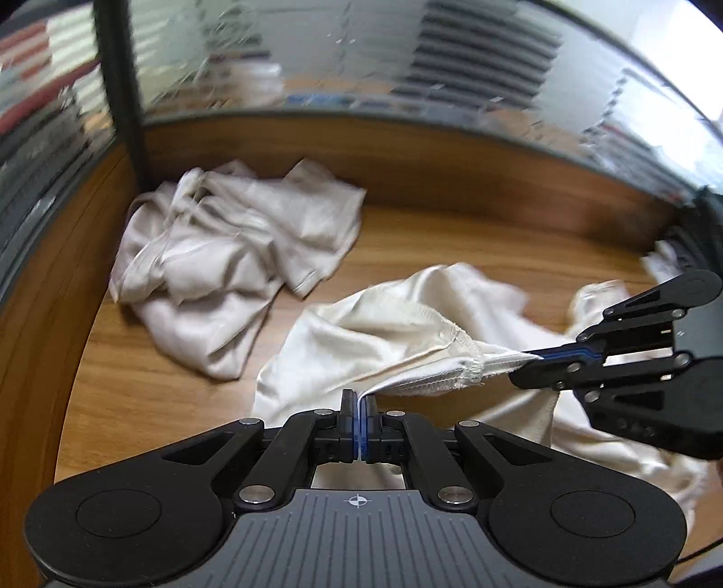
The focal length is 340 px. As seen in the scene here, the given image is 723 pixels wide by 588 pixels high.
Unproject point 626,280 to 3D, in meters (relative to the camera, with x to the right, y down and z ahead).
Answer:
(0.457, -0.051, 0.451)

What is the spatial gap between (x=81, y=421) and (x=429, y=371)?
328 millimetres

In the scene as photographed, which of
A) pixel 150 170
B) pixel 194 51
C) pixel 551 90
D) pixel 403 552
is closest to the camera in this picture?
pixel 403 552

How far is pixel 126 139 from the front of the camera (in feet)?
1.08

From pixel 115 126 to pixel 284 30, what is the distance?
24.5 cm

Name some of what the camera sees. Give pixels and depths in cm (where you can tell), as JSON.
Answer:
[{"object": "cream satin garment", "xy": [361, 343]}, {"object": "dark post", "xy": [121, 104], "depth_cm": 29.1}]

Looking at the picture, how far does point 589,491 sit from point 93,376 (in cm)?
38.6

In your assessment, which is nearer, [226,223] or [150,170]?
[226,223]

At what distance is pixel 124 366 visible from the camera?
0.28m

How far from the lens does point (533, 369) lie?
0.17 m

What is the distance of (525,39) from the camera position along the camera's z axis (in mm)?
270

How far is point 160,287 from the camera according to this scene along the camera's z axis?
0.28 meters

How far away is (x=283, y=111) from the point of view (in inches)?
13.70

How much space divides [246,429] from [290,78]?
0.38 m

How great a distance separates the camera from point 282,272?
0.35 meters

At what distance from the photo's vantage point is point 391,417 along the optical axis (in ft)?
0.35

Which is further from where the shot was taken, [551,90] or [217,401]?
[551,90]

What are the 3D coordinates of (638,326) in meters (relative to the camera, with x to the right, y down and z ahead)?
(0.141, 0.008, 0.130)
